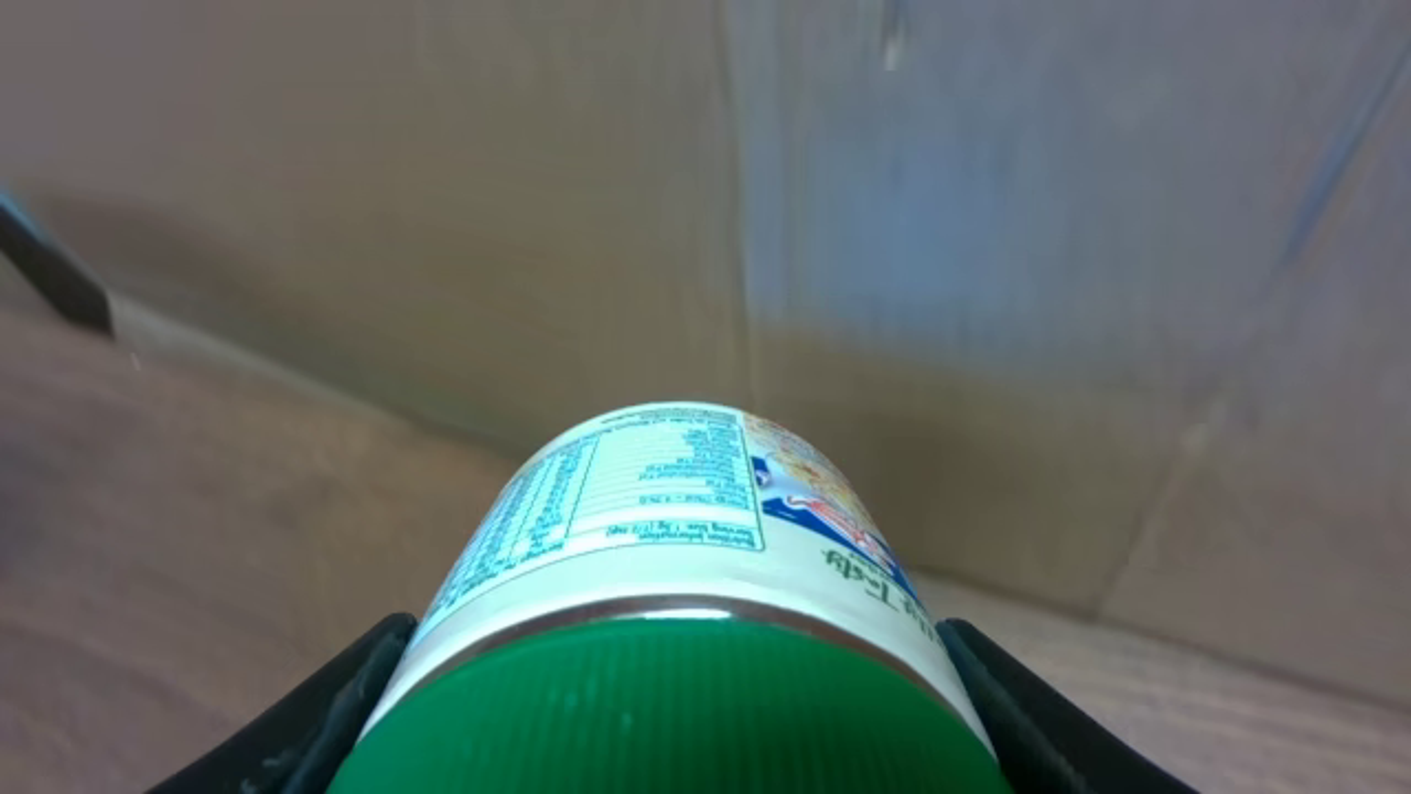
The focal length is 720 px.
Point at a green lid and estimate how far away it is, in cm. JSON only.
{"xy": [629, 704], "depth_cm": 6.0}
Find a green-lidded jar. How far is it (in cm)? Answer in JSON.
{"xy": [673, 642], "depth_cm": 6.5}
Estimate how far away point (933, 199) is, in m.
0.200
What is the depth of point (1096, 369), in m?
0.212
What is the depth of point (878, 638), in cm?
7.2
